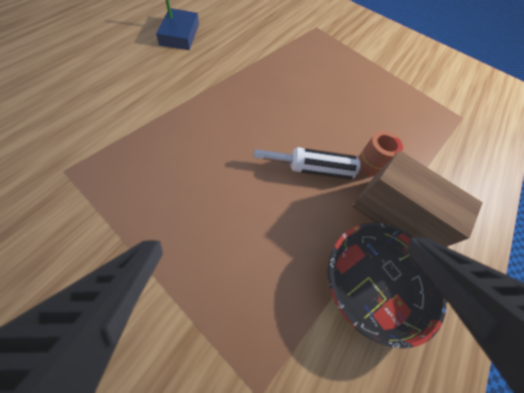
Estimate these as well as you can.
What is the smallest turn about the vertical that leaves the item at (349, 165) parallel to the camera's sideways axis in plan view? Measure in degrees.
approximately 5 deg
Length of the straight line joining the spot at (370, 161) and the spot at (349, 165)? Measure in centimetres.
approximately 2.6 cm
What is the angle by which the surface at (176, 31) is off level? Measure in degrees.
approximately 1 deg
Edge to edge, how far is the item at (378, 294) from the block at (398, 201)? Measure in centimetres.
approximately 0.6 cm
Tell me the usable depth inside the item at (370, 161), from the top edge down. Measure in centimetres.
approximately 3.0 cm
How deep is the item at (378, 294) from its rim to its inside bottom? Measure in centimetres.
approximately 2.2 cm
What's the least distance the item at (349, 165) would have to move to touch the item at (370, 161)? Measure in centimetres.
approximately 0.7 cm
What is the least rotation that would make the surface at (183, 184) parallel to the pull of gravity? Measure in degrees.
approximately 90 deg
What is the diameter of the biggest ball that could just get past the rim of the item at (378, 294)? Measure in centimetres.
approximately 8.8 cm
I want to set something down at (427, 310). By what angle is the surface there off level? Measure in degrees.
approximately 66 deg
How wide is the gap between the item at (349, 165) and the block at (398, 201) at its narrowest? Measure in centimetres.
approximately 1.5 cm
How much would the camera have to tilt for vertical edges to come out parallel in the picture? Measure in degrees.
approximately 62 deg
